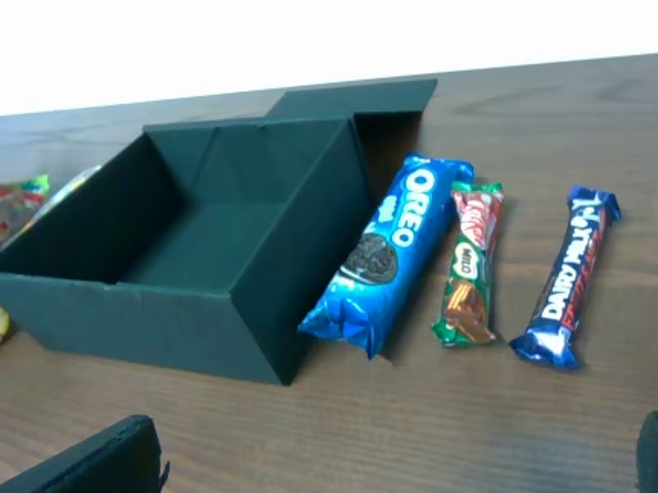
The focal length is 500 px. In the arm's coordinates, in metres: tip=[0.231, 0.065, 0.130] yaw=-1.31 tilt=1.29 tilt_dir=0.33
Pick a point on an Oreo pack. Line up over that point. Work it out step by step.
Oreo pack: at (353, 313)
Spot straight below the gripper: below the picture
Gap right in the picture ≈ -0.046 m
Gap up in the picture ≈ 0.142 m
Picture right, in the arm's axes = (cos(yaw), sin(yaw)) = (cos(-1.31), sin(-1.31)) = (0.258, -0.966)
Picture up, in the arm's axes = (-sin(yaw), cos(yaw)) = (0.966, 0.258)
Move = gap right × picture right + gap up × picture up = -0.046 × (0.258, -0.966) + 0.142 × (0.966, 0.258) = (0.125, 0.081) m
Target = tip + move = (0.231, 0.065) + (0.125, 0.081) = (0.356, 0.146) m
Distance to move = √(0.125² + 0.081²) = 0.149 m
Lined up before the move (within 0.02 m)? 0.149 ≥ 0.02, so no
